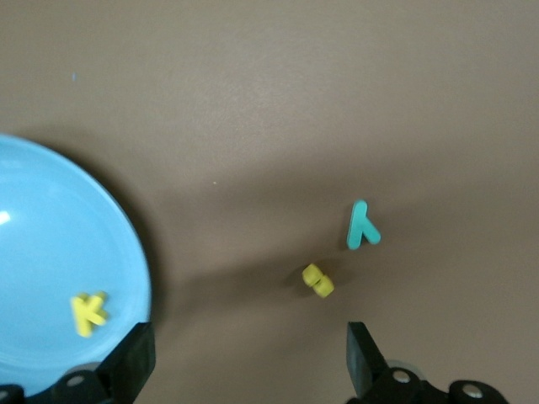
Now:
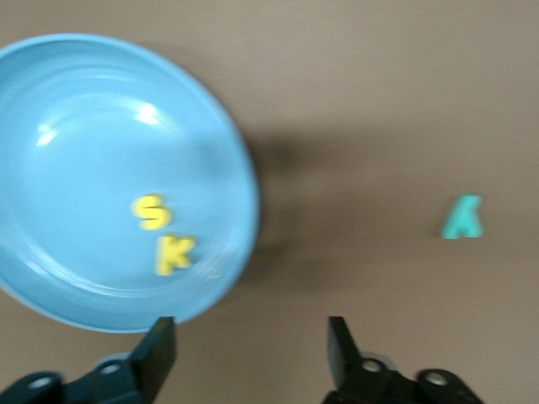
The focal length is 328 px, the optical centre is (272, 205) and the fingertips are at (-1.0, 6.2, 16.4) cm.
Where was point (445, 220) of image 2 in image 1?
[349, 230]
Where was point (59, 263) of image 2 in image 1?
out of view
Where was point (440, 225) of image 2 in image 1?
[347, 235]
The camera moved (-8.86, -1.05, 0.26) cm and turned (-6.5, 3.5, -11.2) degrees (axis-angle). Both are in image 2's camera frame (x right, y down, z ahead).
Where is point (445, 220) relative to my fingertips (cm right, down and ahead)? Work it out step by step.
Same point in image 1: (349, 230)
Lens distortion: small
Without the rotation = (349, 230) rotated by (6.5, -3.5, 11.2) degrees = (325, 205)
Shift in x = 325 − 445 = -120 px
Pixels from centre = 325 − 272 = 53 px
Depth = (focal length × move right − pixels from centre × move ahead) ÷ shift = (328 × (-8.86) − 53 × 0.26) ÷ (-120) = (-2906.08 − 13.78) ÷ (-120) = -2919.86 ÷ (-120) = 24.3 cm
Right of the camera ≈ 13.0 cm
Down from the camera ≈ 1.1 cm
Offset = (right, down, depth) − fingertips = (13.0, 1.1, 24.3) − (-1.0, 6.2, 16.4) = (14.0, -5.1, 7.9) cm
If I closed now, would that point be between the fingertips? no
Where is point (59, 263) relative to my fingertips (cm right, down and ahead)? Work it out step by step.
Same point in image 1: out of view, so can't triangulate
Depth by eye ≈ 23.7 cm
Right of the camera ≈ -15.6 cm
Down from the camera ≈ 4.3 cm
Offset = (right, down, depth) − fingertips = (-15.6, 4.3, 23.7) − (-1.0, 6.2, 16.4) = (-14.6, -1.9, 7.3) cm
If I closed now, would that point be between the fingertips? no
